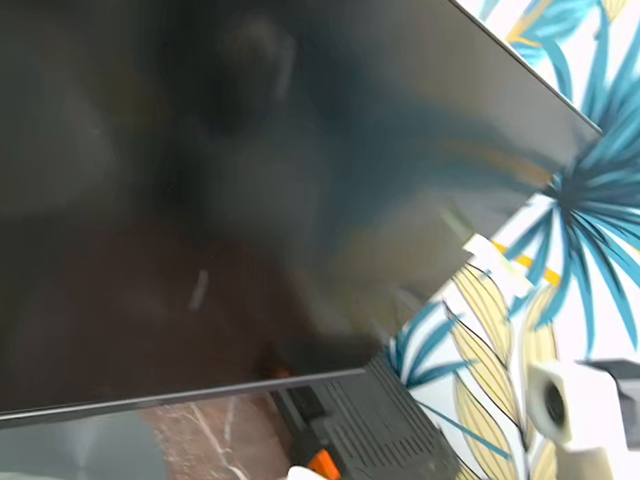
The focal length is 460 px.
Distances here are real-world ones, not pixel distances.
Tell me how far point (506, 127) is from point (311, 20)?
215mm

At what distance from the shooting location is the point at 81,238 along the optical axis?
8.96 inches

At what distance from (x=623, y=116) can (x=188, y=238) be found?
2.203 ft

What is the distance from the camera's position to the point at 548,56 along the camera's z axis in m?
0.784

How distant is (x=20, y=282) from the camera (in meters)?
0.224

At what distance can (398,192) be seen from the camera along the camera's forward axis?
0.365 m

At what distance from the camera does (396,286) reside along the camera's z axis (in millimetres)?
485

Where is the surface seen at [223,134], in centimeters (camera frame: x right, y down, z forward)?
(-5.1, -5.2, 23.5)

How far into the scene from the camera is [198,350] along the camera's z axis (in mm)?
367

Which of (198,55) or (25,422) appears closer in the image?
(198,55)

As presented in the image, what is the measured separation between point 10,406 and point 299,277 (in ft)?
0.749

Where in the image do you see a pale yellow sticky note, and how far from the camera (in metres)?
(498, 258), 0.503 metres

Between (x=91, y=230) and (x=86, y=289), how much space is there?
45 millimetres

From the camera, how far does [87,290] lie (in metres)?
0.255

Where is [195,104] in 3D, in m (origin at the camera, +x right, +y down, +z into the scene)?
(-0.060, -0.061, 0.213)

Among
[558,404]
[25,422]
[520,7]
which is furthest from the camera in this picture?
[520,7]

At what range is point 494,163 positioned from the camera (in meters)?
0.411

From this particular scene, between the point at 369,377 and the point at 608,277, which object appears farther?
the point at 369,377
